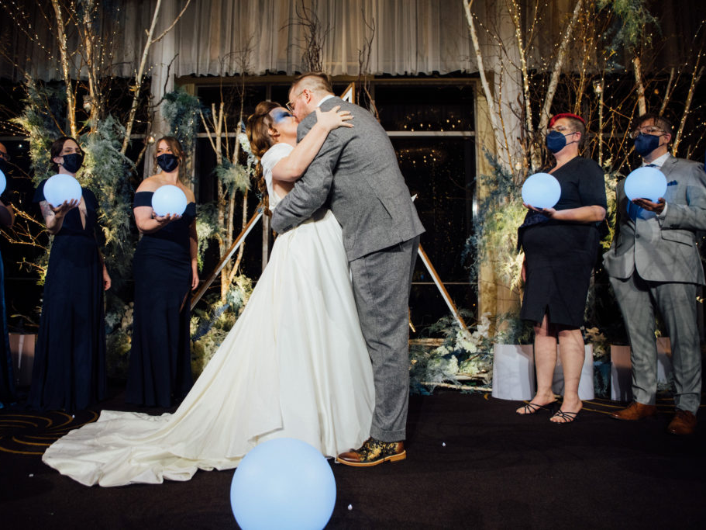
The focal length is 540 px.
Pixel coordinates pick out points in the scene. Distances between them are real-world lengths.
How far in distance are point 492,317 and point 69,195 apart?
3.65 m

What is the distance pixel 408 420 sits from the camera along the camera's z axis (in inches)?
120

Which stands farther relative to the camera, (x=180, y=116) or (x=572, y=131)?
(x=180, y=116)

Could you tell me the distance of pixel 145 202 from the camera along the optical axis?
11.0 feet

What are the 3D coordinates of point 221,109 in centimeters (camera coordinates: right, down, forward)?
(-139, -164, 571)

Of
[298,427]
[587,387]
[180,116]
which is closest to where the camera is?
[298,427]

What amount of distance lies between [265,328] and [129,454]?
704 mm

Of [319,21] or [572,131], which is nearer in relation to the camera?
[572,131]

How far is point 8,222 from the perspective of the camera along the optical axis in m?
3.36

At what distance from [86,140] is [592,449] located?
4.56 metres

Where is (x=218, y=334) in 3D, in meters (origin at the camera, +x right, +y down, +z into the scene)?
(-1.19, 0.62, 4.78)

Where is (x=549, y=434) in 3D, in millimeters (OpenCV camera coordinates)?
(979, 841, 2726)

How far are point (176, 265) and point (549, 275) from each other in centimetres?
229

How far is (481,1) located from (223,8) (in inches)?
114

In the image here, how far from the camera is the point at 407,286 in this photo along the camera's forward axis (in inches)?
89.1

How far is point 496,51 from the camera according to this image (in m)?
6.07

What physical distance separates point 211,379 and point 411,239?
104 centimetres

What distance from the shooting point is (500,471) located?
6.94ft

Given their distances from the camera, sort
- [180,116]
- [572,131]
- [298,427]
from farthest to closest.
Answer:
[180,116]
[572,131]
[298,427]

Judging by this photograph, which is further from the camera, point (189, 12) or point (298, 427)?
point (189, 12)

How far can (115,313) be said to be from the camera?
4.96m

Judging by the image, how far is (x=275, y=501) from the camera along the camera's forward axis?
1.25 m

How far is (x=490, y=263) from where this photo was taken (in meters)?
5.62
